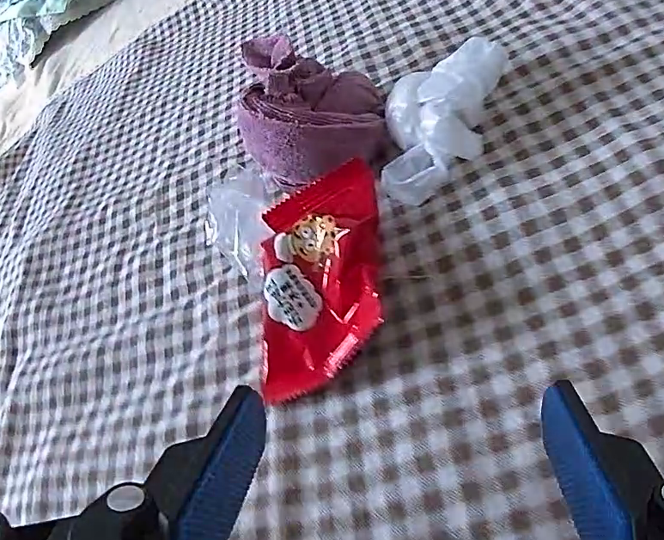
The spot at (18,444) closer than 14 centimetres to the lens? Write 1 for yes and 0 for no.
0
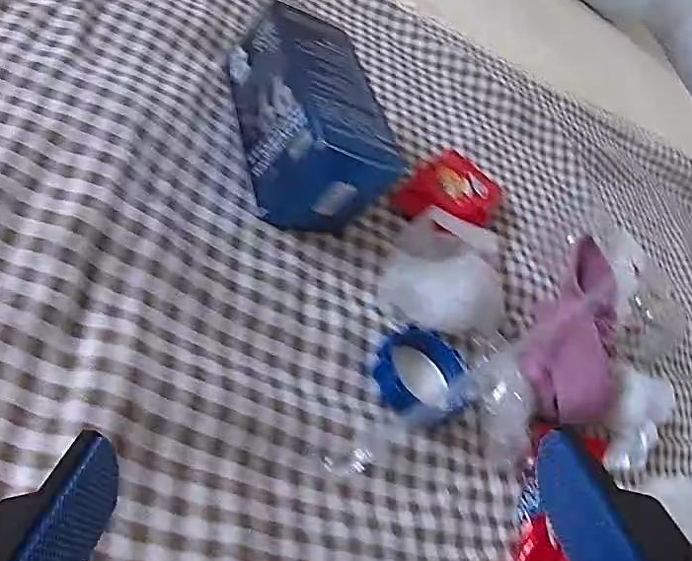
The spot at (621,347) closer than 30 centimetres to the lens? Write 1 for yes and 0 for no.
0
